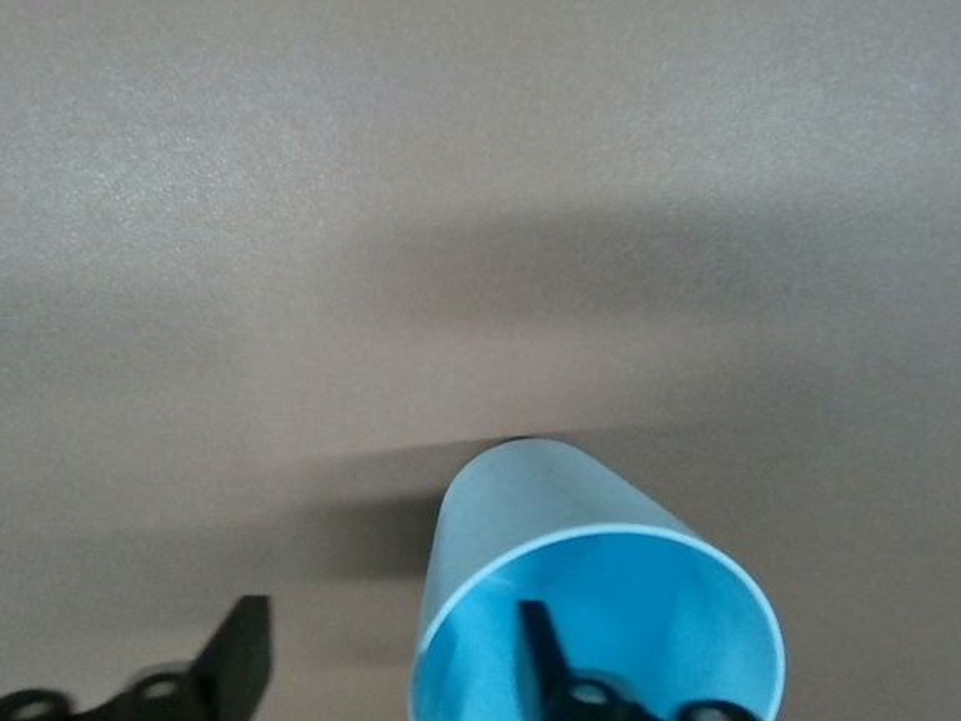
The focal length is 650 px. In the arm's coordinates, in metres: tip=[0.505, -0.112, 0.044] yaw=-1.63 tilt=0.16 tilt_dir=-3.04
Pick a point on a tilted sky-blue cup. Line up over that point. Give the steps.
Tilted sky-blue cup: at (594, 626)
Spot straight below the gripper: (396, 558)
Error right in the picture ≈ 0.059 m
Error up in the picture ≈ -0.011 m
Picture right, in the arm's axes = (cos(yaw), sin(yaw)) = (cos(-1.63), sin(-1.63)) = (-0.059, -0.998)
Picture up, in the arm's axes = (-sin(yaw), cos(yaw)) = (0.998, -0.059)
Move = error right · picture right + error up · picture up = 0.059 · (-0.059, -0.998) + (-0.011) · (0.998, -0.059) = (-0.014, -0.058) m
New position = tip + move = (0.505, -0.112) + (-0.014, -0.058) = (0.491, -0.170) m
Length of the move = √((-0.014)² + (-0.058)²) = 0.060 m
Lined up already (within 0.02 m)? 0.060 ≥ 0.02, so no
